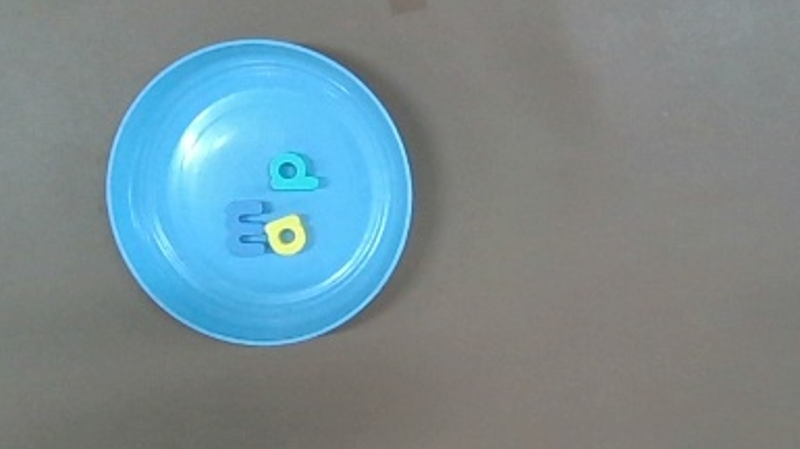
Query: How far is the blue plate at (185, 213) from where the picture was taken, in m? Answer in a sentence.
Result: Looking through the camera, the blue plate at (185, 213) is about 0.538 meters away.
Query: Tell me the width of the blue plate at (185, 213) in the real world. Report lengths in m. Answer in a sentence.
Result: The blue plate at (185, 213) is roughly 0.198 meters across.
